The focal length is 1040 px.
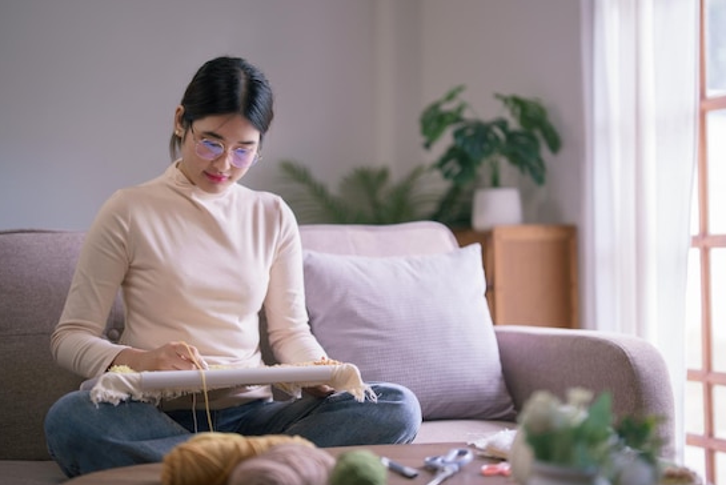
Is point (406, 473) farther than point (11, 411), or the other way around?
point (11, 411)

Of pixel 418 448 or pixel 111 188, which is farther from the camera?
pixel 111 188

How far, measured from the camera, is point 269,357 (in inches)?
92.7

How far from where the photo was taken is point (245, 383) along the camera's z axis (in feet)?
5.35

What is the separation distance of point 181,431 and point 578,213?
2.11 metres

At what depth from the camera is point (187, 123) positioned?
2.00 meters

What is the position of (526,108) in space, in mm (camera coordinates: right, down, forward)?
(558, -456, 3533)

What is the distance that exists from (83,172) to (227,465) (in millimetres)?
2652

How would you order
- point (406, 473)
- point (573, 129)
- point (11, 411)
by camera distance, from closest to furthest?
1. point (406, 473)
2. point (11, 411)
3. point (573, 129)

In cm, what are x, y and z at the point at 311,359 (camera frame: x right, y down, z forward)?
(-10, 23, 204)

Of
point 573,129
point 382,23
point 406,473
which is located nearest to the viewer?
point 406,473

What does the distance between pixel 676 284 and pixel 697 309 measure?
201 mm

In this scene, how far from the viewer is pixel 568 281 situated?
3477 millimetres

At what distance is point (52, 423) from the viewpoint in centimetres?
164

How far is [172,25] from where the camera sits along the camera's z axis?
387 centimetres

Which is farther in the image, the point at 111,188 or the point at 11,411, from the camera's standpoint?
the point at 111,188

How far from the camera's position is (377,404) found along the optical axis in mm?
1764

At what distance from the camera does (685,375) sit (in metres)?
2.92

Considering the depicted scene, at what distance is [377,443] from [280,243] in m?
0.55

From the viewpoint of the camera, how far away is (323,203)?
13.4 feet

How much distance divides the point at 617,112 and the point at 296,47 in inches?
56.7

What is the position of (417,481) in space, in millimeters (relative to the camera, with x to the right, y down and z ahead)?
(70, 306, 1334)

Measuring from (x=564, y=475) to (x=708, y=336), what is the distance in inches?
88.8
